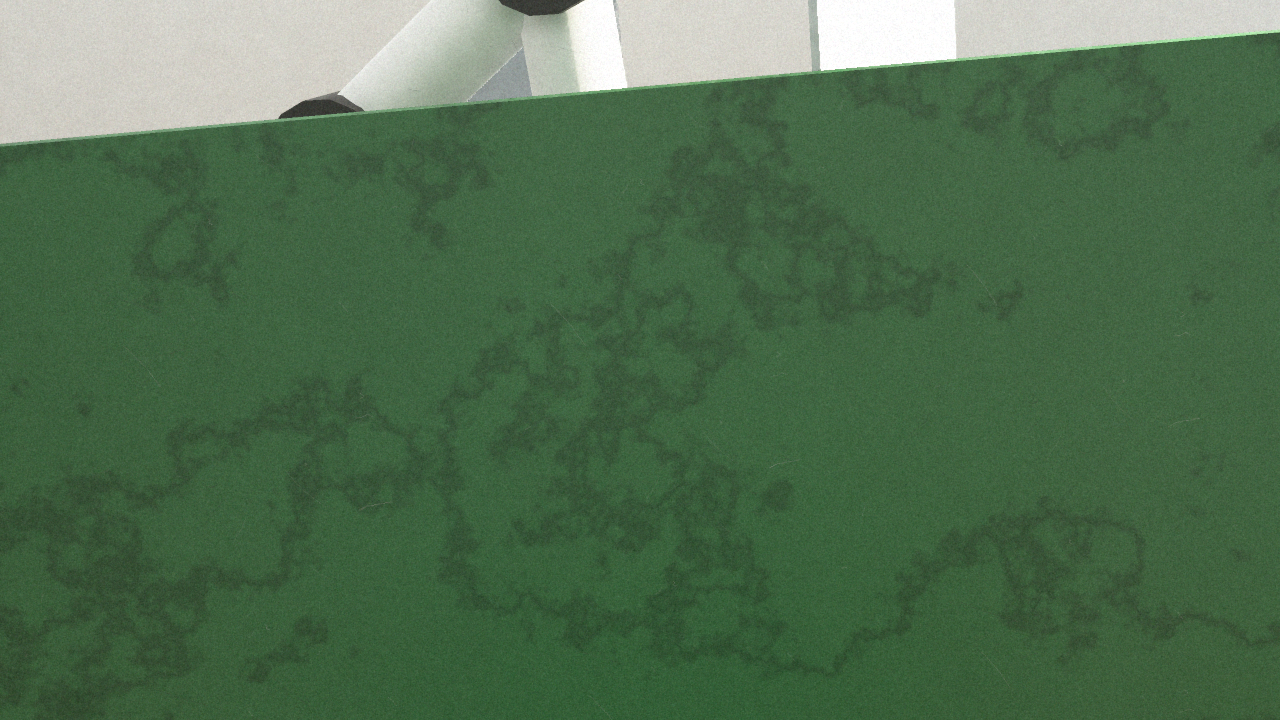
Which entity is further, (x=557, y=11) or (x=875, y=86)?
(x=557, y=11)

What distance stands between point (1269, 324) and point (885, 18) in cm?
46.4

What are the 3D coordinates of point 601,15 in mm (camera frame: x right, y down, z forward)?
(-29, -260, 1301)

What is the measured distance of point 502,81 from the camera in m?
1.552

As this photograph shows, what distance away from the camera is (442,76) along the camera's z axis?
1.323 m

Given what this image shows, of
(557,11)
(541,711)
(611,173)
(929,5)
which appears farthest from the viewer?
(929,5)

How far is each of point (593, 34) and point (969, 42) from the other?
385.5cm

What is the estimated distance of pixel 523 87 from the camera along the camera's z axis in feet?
5.170

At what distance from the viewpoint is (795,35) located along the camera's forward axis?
4.883 metres

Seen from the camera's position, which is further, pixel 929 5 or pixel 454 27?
pixel 929 5

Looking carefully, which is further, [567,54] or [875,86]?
[567,54]

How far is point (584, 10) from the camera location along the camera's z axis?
1291 mm

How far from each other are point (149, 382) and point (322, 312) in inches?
4.21

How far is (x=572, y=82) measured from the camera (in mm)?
1300

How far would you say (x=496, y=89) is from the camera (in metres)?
1.546

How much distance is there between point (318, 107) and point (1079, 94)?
60.6 cm

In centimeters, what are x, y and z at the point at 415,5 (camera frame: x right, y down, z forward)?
(-61.3, -96.8, 470.6)

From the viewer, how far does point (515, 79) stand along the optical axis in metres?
1.566

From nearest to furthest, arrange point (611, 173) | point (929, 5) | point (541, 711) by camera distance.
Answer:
point (611, 173) → point (541, 711) → point (929, 5)

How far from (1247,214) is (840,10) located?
1.342ft

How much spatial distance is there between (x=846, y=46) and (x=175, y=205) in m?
0.579

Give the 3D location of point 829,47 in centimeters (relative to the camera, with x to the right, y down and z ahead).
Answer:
(14.4, -23.8, 131.2)

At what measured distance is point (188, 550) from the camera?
1011 mm
